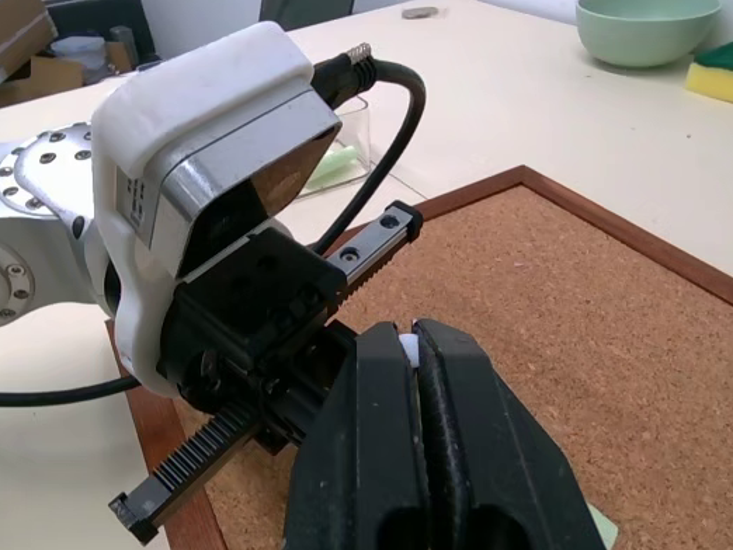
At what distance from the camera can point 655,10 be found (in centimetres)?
59.0

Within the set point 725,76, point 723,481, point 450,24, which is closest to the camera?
point 723,481

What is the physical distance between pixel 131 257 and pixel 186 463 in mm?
58

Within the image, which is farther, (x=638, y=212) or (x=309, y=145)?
(x=638, y=212)

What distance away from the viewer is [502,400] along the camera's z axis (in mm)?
72

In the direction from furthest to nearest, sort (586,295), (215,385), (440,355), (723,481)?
(586,295)
(723,481)
(215,385)
(440,355)

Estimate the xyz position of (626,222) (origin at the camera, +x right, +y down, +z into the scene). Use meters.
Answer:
(0.155, -0.031, 0.332)

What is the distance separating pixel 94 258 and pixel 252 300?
6.5cm

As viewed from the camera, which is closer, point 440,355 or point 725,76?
point 440,355

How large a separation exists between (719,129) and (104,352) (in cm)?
47.7

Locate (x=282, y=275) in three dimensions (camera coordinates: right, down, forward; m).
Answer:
(-0.022, 0.000, 0.147)

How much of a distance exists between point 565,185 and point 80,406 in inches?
13.20

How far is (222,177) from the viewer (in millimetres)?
99

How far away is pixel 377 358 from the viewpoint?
0.08 meters

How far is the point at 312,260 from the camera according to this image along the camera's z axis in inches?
5.94

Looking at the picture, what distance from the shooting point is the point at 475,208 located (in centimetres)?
35.9

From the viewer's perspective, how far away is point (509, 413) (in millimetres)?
70

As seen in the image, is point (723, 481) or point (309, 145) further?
point (723, 481)

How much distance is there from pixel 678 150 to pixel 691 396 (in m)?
0.26

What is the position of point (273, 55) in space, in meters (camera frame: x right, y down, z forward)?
(-0.019, -0.044, 0.110)

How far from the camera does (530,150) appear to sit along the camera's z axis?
0.44 m

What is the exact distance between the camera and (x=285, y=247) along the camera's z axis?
15.3cm

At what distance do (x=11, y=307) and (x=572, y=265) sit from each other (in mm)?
268
